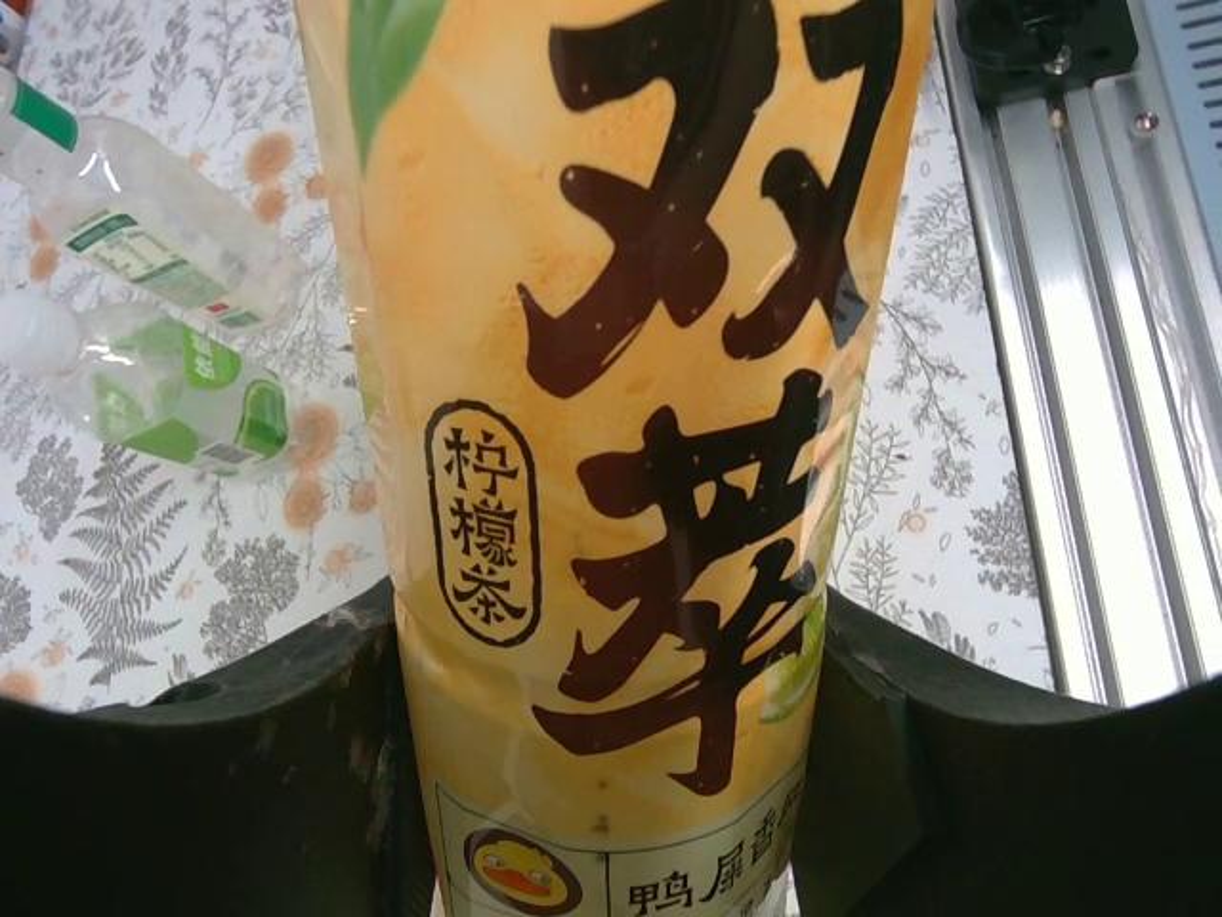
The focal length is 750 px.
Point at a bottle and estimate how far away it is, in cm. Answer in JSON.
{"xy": [117, 199], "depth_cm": 36.0}
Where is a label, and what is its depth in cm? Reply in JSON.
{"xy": [107, 237], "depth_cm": 37.4}
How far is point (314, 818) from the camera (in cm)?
7.4
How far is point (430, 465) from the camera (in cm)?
6.8
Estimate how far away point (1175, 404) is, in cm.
31.6
